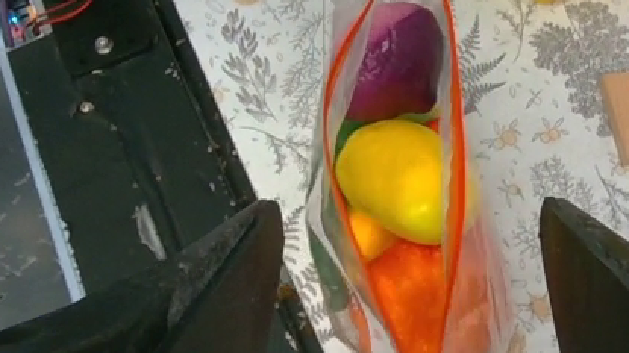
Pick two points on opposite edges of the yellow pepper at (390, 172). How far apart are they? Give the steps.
Real size ≈ 5.7 cm
Edge pixels: (390, 120), (390, 231)
Size in the image = 231 - 120 = 111 px
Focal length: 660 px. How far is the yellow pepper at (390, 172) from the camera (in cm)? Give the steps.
Depth = focal length × real size / size in the image = 660 × 5.7 / 111 = 33.9 cm
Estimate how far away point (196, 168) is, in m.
0.505
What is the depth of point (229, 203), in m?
0.494
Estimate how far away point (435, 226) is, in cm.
30.5
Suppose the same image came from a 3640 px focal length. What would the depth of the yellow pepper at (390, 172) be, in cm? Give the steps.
Depth = focal length × real size / size in the image = 3640 × 5.7 / 111 = 186.9 cm
